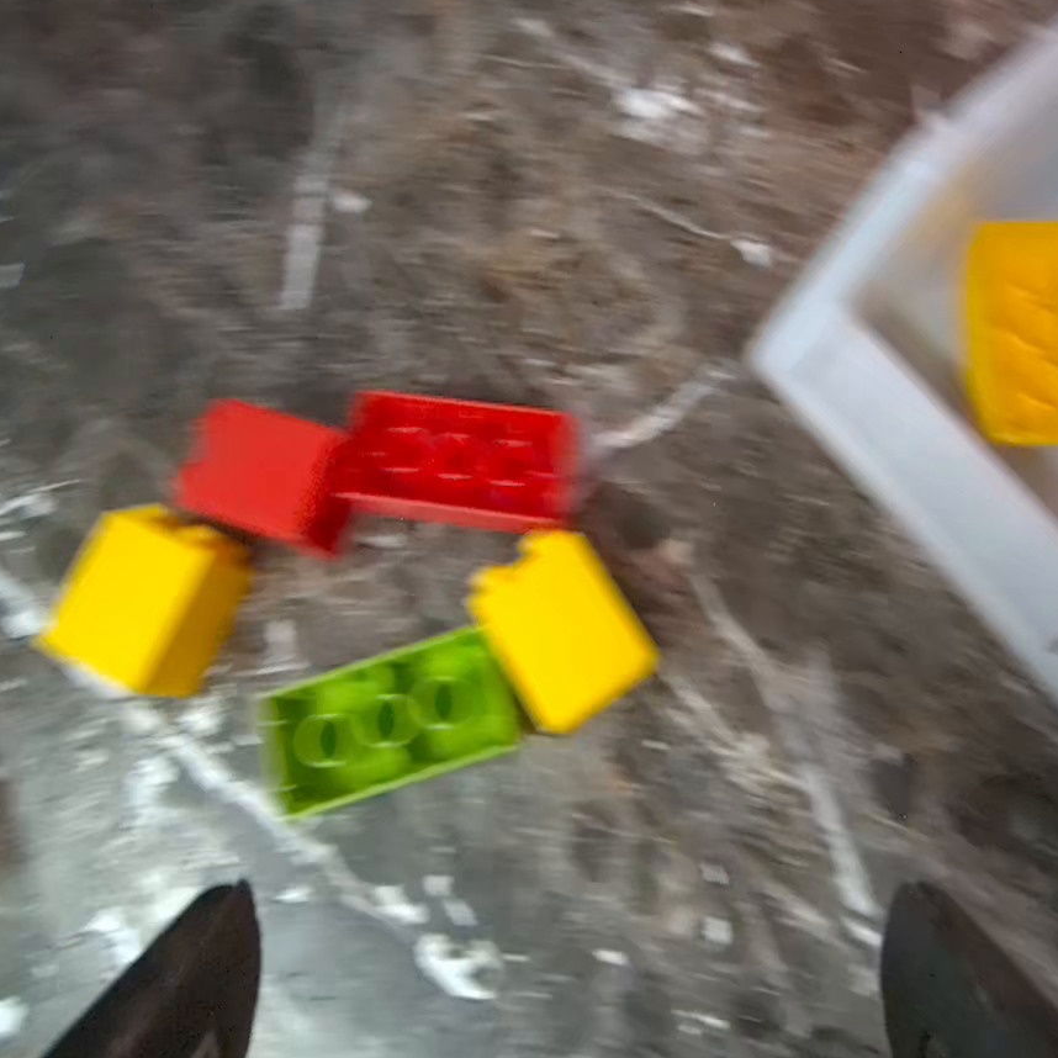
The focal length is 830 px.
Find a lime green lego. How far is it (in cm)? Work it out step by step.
Position in the image: (387, 723)
Endpoints: (265, 760), (507, 683)
Size in pixels = sqrt((507 - 265)^2 + (760 - 683)^2) = 254 px
Actual size ≈ 6.8 cm
Depth = focal length * actual size / size in pixels = 830 * 6.8 / 254 = 22.2 cm
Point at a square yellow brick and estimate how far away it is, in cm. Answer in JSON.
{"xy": [157, 585], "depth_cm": 22.8}
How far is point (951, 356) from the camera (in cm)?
25.8
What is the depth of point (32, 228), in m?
0.30
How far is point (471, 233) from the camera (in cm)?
28.7
